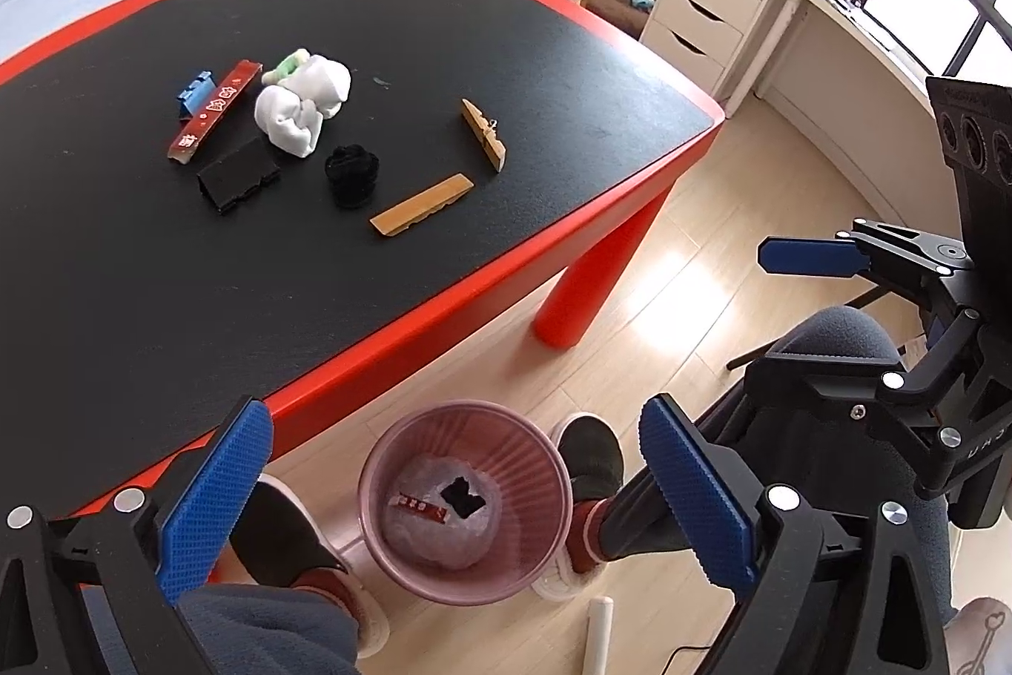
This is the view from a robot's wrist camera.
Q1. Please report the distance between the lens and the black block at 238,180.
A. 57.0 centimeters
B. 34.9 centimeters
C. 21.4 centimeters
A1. C. 21.4 centimeters

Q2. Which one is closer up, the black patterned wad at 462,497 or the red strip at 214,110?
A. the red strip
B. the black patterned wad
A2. A. the red strip

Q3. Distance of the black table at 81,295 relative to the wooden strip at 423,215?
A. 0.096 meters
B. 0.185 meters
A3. B. 0.185 meters

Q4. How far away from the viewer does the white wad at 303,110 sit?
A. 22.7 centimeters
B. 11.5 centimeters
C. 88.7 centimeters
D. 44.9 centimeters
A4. A. 22.7 centimeters

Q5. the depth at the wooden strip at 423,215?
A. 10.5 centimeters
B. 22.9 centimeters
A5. B. 22.9 centimeters

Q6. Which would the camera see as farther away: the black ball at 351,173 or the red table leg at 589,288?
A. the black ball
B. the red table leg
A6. B. the red table leg

